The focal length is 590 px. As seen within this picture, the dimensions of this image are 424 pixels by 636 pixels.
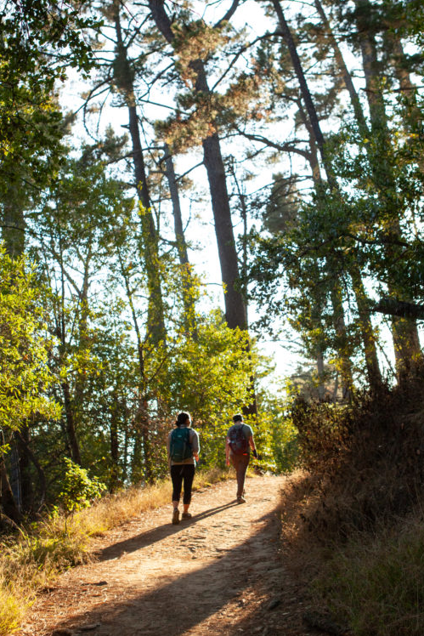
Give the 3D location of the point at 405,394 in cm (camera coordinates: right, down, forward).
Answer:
(246, 96, 780)

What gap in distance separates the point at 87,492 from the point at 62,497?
0.54 metres

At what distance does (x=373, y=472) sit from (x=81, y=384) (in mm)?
8018

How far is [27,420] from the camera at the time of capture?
31.7 feet

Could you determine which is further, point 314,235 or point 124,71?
point 124,71

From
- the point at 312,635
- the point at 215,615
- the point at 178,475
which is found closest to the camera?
the point at 312,635

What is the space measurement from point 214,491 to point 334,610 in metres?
8.47

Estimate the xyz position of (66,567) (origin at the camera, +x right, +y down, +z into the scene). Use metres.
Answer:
(-1.92, 3.28, 8.04)

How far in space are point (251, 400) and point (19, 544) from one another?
9.02 meters

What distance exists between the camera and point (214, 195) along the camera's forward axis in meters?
19.5

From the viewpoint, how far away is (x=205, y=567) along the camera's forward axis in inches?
298

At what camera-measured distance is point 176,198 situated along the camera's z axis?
26.0 m

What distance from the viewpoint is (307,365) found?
1317 inches

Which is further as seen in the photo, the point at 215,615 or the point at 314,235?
the point at 314,235

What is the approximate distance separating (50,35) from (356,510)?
5.92 metres

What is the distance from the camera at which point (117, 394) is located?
14048mm

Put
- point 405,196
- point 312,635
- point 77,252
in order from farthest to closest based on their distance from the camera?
point 77,252 > point 405,196 > point 312,635

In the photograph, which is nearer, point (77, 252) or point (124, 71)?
point (77, 252)

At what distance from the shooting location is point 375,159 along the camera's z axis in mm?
8764

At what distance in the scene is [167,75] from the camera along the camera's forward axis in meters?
19.3

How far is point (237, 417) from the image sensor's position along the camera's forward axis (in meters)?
12.0

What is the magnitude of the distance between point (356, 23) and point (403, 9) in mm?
7454

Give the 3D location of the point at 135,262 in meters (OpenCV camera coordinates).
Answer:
(-1.91, -1.39, 14.67)
